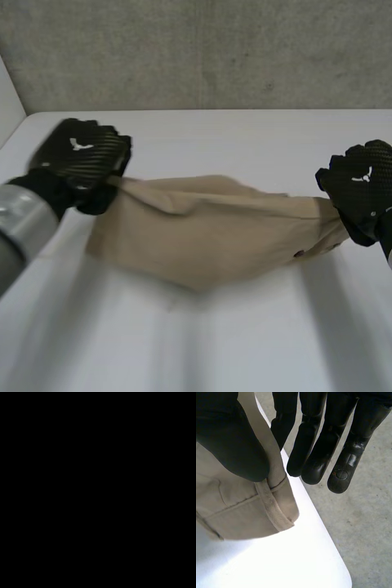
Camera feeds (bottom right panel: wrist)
The 3D distance between point 329,539 and point 352,486 comes to 25 cm.
In this image, the depth of point 363,518 is roughly 69 cm.
The camera's distance to point 318,568 comes out to 52 cm.
Point 267,559 appears at a camera distance of 35 cm.
The actual distance between point 384,494 and point 318,568 is close to 39 cm.
The actual distance between point 267,559 and point 337,530 is close to 47 cm.
